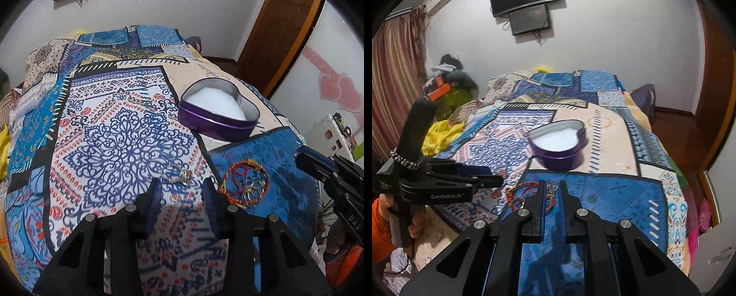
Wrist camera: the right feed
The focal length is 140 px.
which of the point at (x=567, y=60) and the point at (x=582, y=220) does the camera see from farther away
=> point at (x=567, y=60)
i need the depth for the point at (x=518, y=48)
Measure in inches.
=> 47.1
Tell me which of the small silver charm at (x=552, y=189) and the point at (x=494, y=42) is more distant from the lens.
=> point at (x=494, y=42)
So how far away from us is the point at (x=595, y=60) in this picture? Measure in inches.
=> 45.6
